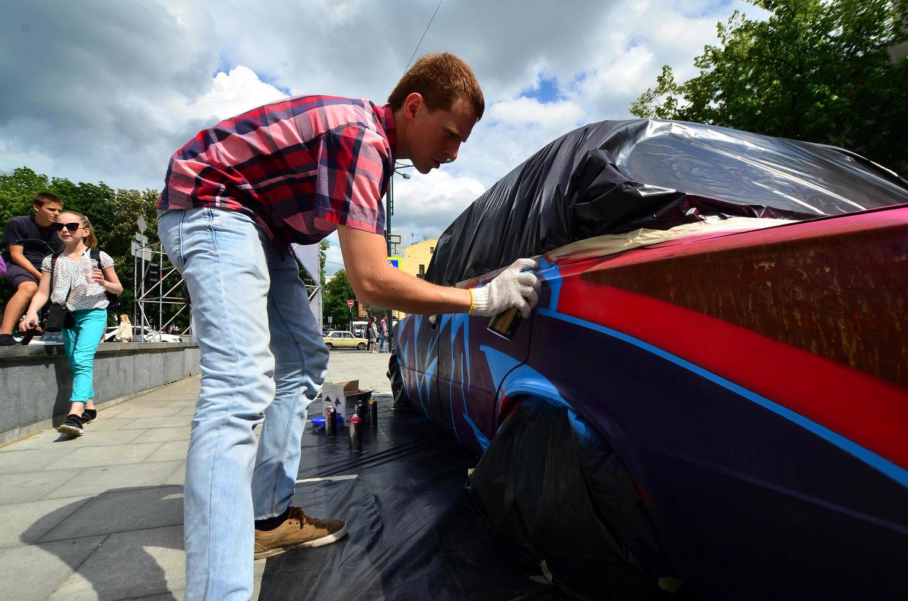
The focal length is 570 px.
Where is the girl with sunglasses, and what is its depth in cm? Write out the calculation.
Pixel: (79, 307)
Edge pixels: (73, 213), (79, 434)
Apparent size = √((79 − 73)² + (434 − 213)²) = 221 px
True size ≈ 133.3 cm
Distance = focal length × true size ÷ apparent size = 570 × 133.3 ÷ 221 = 343.8 cm
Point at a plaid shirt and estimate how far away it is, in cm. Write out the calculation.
Pixel: (291, 167)
Edge pixels: (165, 179), (392, 158)
Apparent size = √((392 − 165)² + (179 − 158)²) = 228 px
True size ≈ 55.3 cm
Distance = focal length × true size ÷ apparent size = 570 × 55.3 ÷ 228 = 138.2 cm
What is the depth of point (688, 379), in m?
1.03
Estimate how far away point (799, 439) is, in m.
0.88
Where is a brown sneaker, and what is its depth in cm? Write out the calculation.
Pixel: (298, 534)
Edge pixels: (255, 543), (345, 524)
Apparent size = √((345 − 255)² + (543 − 524)²) = 92 px
True size ≈ 27.3 cm
Distance = focal length × true size ÷ apparent size = 570 × 27.3 ÷ 92 = 169.1 cm
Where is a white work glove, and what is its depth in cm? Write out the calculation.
Pixel: (508, 290)
Edge pixels: (469, 311), (535, 277)
Apparent size = √((535 − 469)² + (311 − 277)²) = 74 px
True size ≈ 19.3 cm
Distance = focal length × true size ÷ apparent size = 570 × 19.3 ÷ 74 = 148.7 cm
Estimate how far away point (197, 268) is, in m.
1.32
